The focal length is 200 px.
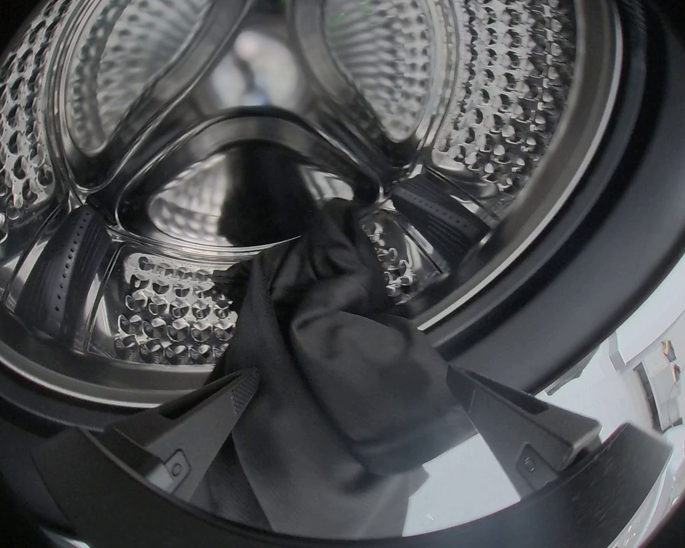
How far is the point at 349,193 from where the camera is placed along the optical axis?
28.5 cm

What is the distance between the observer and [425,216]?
23.8 centimetres

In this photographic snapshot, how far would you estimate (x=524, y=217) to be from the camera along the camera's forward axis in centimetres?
10.4

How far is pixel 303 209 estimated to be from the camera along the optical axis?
0.27 meters

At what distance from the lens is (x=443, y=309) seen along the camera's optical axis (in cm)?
12.5

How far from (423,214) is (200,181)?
0.886 ft

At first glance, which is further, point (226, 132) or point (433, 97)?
point (433, 97)

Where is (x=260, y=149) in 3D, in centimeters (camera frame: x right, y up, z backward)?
(-8.8, 13.2, -18.4)

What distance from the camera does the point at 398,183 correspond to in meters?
0.28

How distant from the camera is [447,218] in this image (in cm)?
20.9

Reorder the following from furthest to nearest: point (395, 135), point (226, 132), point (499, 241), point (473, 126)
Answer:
1. point (395, 135)
2. point (473, 126)
3. point (226, 132)
4. point (499, 241)

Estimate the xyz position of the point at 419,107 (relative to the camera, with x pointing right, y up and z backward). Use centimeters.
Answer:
(10.5, 23.0, -21.5)

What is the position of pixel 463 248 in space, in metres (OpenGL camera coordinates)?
(0.130, 0.027, -0.194)

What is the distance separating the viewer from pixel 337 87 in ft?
0.52

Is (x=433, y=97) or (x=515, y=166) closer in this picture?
(x=515, y=166)

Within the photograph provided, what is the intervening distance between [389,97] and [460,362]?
11.34 inches

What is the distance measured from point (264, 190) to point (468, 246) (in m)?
0.24

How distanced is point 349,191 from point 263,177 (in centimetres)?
12.4

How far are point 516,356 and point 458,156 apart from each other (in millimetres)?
254

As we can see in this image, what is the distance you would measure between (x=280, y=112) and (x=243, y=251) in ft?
0.61

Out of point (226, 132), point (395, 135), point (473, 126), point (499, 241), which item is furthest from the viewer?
point (395, 135)

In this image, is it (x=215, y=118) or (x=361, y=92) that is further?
(x=361, y=92)

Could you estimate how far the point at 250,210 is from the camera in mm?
238
